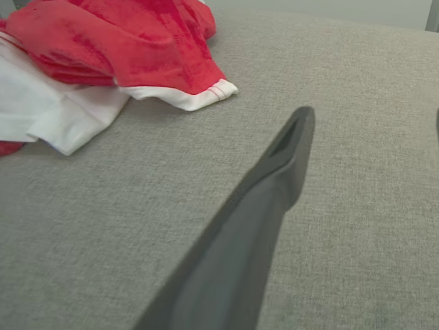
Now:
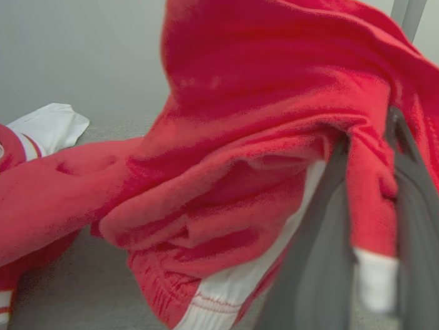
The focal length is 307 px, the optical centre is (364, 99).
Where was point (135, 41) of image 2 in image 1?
out of view
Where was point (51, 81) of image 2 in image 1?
hidden
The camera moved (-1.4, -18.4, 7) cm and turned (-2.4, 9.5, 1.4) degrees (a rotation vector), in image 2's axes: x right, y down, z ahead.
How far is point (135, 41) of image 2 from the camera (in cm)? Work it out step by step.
Same point in image 1: out of view, so can't triangulate
Depth by eye: about 58.1 cm
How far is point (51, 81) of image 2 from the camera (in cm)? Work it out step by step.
Same point in image 1: hidden, so can't triangulate
Depth by eye: about 59.9 cm
